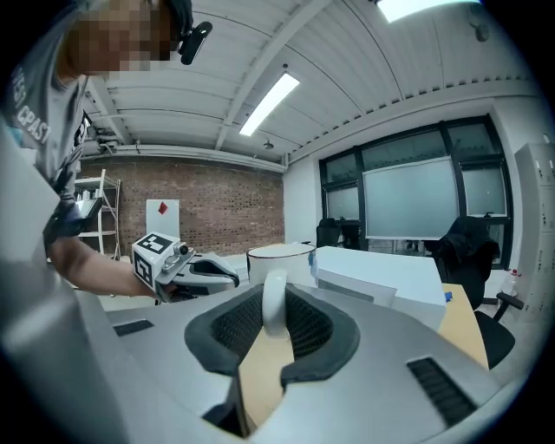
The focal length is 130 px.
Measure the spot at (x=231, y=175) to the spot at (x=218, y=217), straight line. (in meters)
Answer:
That's roughly 1.038 meters.
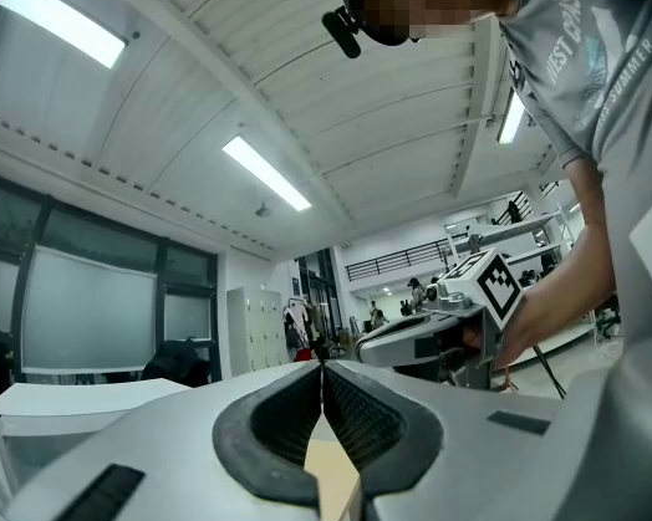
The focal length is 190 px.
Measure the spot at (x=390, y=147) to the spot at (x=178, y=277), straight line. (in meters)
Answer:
That's roughly 3.460 meters.
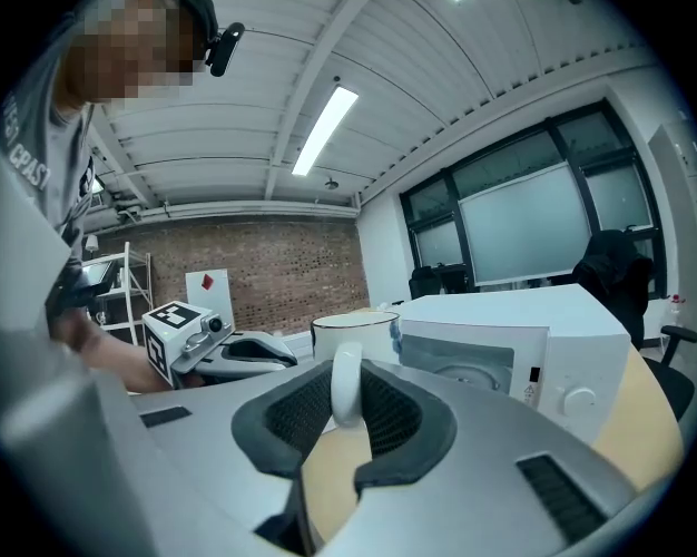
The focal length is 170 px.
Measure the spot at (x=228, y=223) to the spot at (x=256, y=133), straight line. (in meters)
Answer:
That's roughly 1.580 meters.
